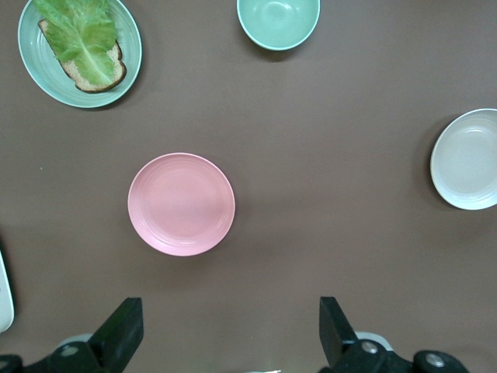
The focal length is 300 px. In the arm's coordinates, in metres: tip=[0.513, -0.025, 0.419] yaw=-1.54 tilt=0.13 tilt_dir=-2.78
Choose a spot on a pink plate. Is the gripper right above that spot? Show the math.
Pink plate: pixel (180, 203)
Spot straight below the gripper: (235, 175)
Offset right in the image ≈ -0.109 m
Offset up in the image ≈ -0.053 m
Image right, in the arm's axes = (cos(yaw), sin(yaw)) = (cos(-1.54), sin(-1.54)) = (0.031, -1.000)
Image up, in the arm's axes = (-sin(yaw), cos(yaw)) = (1.000, 0.031)
Move = offset right · image right + offset up · image up = -0.109 · (0.031, -1.000) + (-0.053) · (1.000, 0.031) = (-0.056, 0.107) m
Target = tip + move = (0.513, -0.025) + (-0.056, 0.107) = (0.457, 0.082) m
Length of the move = √((-0.056)² + 0.107²) = 0.121 m
Lined up (within 0.02 m)? 0.121 ≥ 0.02, so no
